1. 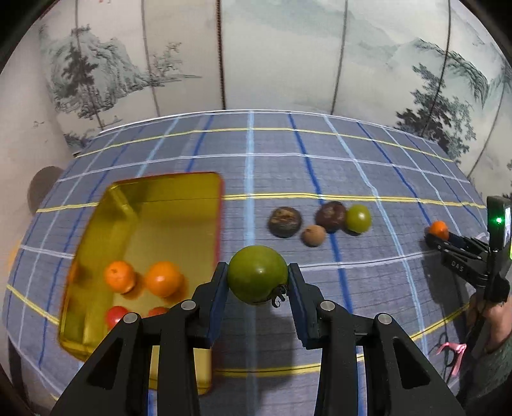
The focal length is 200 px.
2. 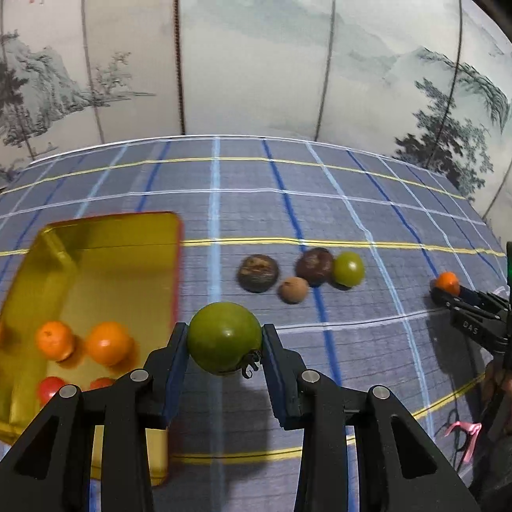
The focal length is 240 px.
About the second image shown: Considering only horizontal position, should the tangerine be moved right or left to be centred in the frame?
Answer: right
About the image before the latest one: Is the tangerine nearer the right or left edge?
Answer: left
